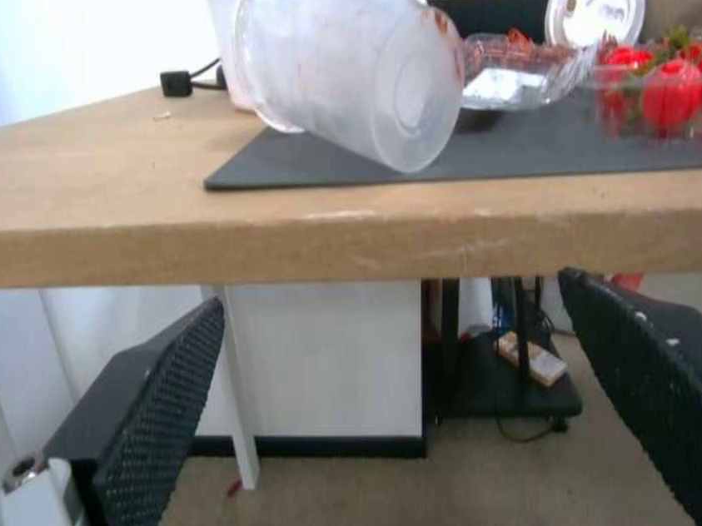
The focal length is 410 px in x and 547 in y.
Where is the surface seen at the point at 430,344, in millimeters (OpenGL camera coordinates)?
(247, -190, -1244)

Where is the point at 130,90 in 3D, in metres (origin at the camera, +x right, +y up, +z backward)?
(-0.438, 0.258, -0.808)

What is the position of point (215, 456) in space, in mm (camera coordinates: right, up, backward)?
(-363, -391, -1091)

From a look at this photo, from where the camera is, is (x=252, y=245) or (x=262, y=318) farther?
(x=262, y=318)

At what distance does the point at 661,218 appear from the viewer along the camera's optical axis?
0.487ft

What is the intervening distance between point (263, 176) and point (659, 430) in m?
0.18

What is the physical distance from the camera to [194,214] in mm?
177

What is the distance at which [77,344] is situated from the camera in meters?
1.01

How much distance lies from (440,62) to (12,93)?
988 mm

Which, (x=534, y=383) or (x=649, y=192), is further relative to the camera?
(x=534, y=383)

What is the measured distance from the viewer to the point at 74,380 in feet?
3.43

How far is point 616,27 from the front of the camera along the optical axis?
0.38 m

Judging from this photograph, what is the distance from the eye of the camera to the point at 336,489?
3.240 feet

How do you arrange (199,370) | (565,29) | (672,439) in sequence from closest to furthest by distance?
(672,439) < (199,370) < (565,29)

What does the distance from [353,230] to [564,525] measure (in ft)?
3.14

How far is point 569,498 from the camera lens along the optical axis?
3.033 ft

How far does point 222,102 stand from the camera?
0.47m

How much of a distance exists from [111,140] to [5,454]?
24.0cm

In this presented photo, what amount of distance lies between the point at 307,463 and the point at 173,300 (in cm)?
45.5

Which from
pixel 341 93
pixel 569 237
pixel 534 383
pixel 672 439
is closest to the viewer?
pixel 672 439

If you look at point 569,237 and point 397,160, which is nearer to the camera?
point 569,237

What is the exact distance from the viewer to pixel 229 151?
0.28 meters

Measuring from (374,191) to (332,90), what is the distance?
4.1cm
